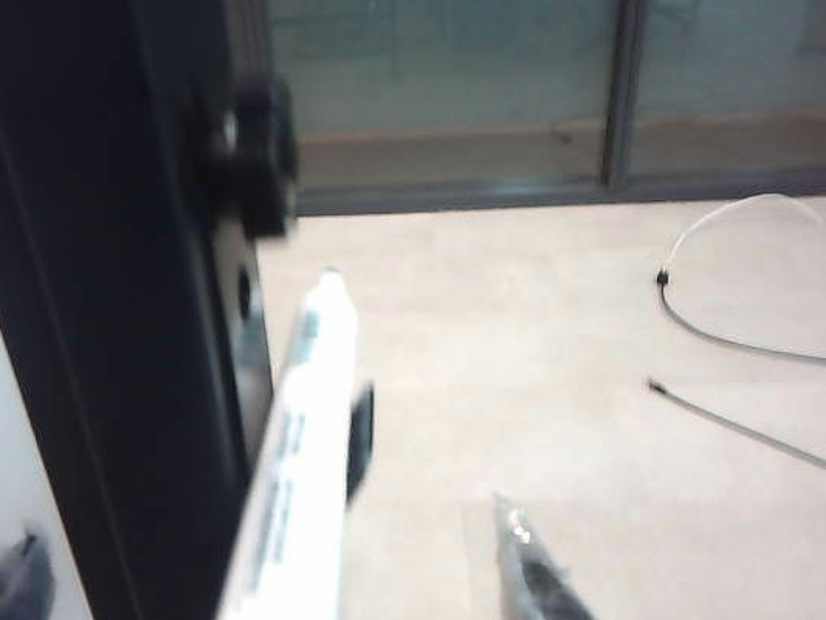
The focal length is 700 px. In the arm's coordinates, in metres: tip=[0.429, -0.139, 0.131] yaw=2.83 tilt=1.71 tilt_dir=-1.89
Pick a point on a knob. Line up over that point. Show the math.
Knob: at (261, 163)
Where the gripper would land: (273, 543)
Offset right in the picture ≈ 0.002 m
Offset up in the picture ≈ 0.012 m
Picture right, in the arm's axes = (cos(yaw), sin(yaw)) = (cos(2.83), sin(2.83)) = (-0.952, 0.307)
Picture up, in the arm's axes = (-sin(yaw), cos(yaw)) = (-0.307, -0.952)
Move = offset right · picture right + offset up · picture up = 0.002 · (-0.952, 0.307) + 0.012 · (-0.307, -0.952) = (-0.006, -0.011) m
Target = tip + move = (0.429, -0.139) + (-0.006, -0.011) = (0.423, -0.150) m
Length of the move = √((-0.006)² + (-0.011)²) = 0.013 m
Lined up before moving (within 0.02 m)? 0.013 < 0.02, so yes
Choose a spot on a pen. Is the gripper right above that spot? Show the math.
Pen: at (301, 428)
Where the gripper would land: (273, 543)
Offset right in the picture ≈ 0.002 m
Offset up in the picture ≈ 0.019 m
Picture right, in the arm's axes = (cos(yaw), sin(yaw)) = (cos(2.83), sin(2.83)) = (-0.952, 0.307)
Picture up, in the arm's axes = (-sin(yaw), cos(yaw)) = (-0.307, -0.952)
Move = offset right · picture right + offset up · picture up = 0.002 · (-0.952, 0.307) + 0.019 · (-0.307, -0.952) = (-0.008, -0.017) m
Target = tip + move = (0.429, -0.139) + (-0.008, -0.017) = (0.421, -0.156) m
Length of the move = √((-0.008)² + (-0.017)²) = 0.019 m
Lined up (within 0.02 m)? 0.019 < 0.02, so yes
